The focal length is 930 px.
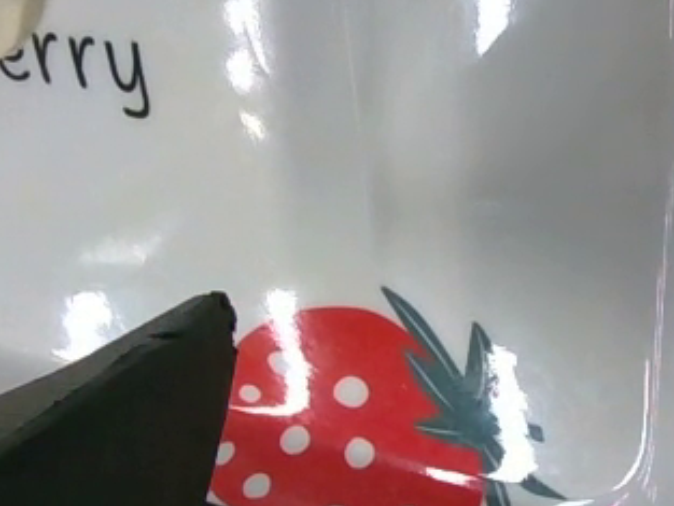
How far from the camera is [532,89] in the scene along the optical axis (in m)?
0.144

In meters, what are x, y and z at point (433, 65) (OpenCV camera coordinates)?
(0.016, -0.031, 0.152)

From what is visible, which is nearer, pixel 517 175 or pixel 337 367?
pixel 517 175

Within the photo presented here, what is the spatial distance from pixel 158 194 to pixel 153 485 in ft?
0.293

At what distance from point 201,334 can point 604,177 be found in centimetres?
6.6

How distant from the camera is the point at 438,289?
17.4 centimetres

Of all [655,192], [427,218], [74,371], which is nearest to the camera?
[74,371]

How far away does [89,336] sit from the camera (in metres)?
0.238

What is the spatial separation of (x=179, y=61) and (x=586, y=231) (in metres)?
0.083

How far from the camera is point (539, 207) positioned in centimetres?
15.4

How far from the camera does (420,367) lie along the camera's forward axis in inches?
7.31

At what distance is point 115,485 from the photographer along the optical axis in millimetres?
113

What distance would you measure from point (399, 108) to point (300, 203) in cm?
3.2

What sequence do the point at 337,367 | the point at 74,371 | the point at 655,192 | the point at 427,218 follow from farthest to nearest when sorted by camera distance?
the point at 337,367 → the point at 427,218 → the point at 655,192 → the point at 74,371

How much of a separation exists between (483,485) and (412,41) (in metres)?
0.093

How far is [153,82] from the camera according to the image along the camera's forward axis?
187 millimetres

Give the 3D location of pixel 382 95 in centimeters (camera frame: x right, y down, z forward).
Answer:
(0.8, -2.7, 16.0)

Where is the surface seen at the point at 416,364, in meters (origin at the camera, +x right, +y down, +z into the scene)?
(0.016, 0.022, 0.186)

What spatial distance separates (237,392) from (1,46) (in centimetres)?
8.8

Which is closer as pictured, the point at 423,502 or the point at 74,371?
the point at 74,371

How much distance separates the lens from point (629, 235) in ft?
0.481

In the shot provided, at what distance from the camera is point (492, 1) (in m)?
0.140
